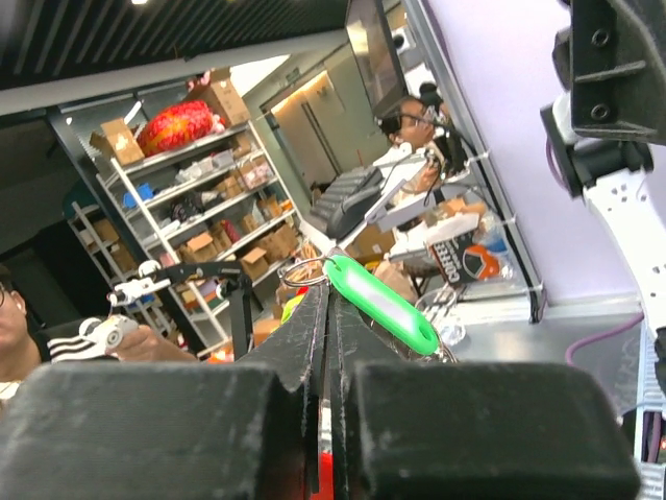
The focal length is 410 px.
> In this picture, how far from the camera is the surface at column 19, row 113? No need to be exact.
Roughly 129 inches.
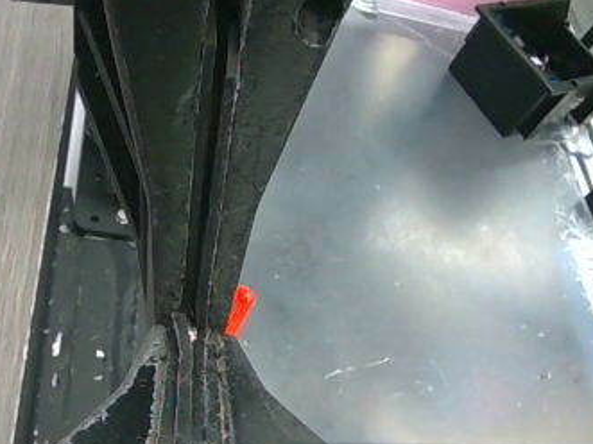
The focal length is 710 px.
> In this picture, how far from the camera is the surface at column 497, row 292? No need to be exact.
Roughly 24 inches.
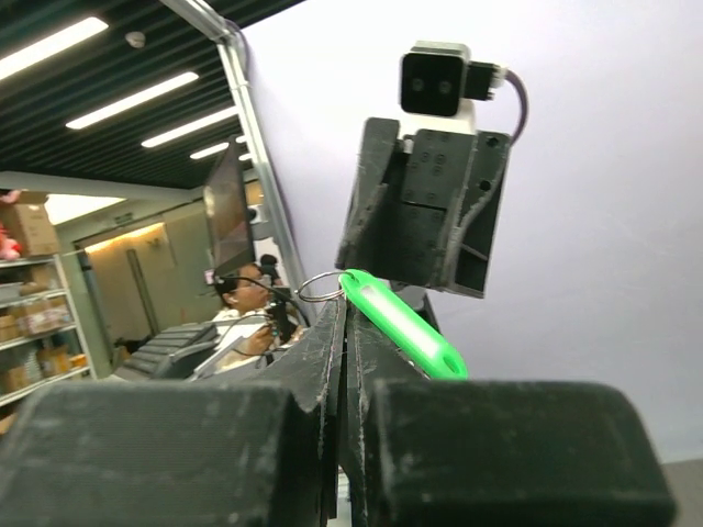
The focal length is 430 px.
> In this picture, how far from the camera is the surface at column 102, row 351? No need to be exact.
Roughly 194 inches.
